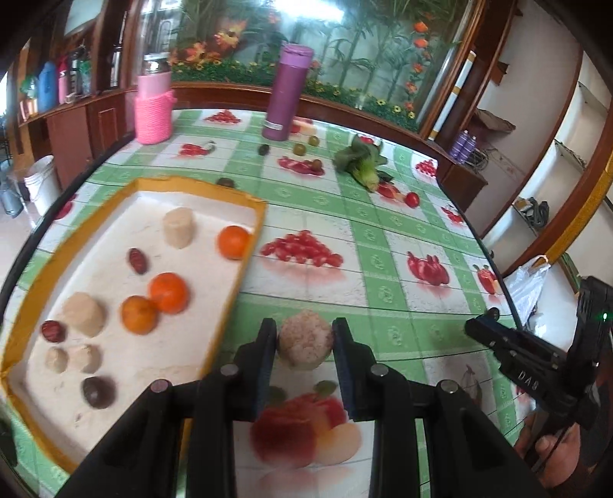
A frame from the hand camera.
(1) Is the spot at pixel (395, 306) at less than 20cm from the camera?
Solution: nope
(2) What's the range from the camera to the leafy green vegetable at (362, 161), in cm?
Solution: The depth is 40.3cm.
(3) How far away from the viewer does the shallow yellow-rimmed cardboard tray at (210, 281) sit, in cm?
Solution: Roughly 21.1cm from the viewpoint.
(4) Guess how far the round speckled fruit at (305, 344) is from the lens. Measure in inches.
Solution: Somewhere near 4.4in.
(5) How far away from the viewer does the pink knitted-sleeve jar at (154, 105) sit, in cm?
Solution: Somewhere near 28.7cm.
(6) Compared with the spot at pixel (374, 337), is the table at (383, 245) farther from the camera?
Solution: yep
